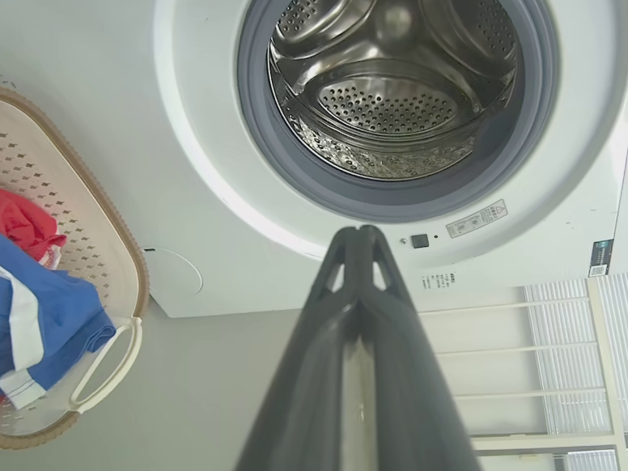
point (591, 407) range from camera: 1.64 m
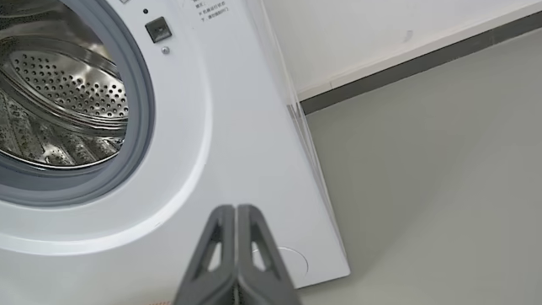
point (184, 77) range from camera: 0.47 m
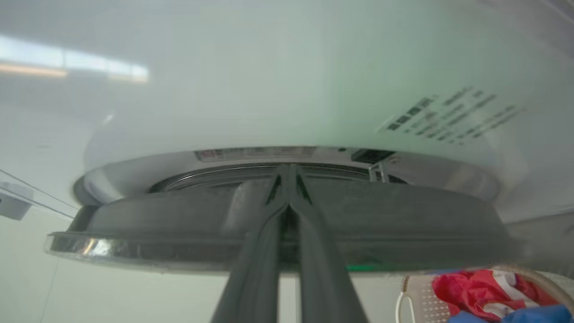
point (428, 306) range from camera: 0.49 m
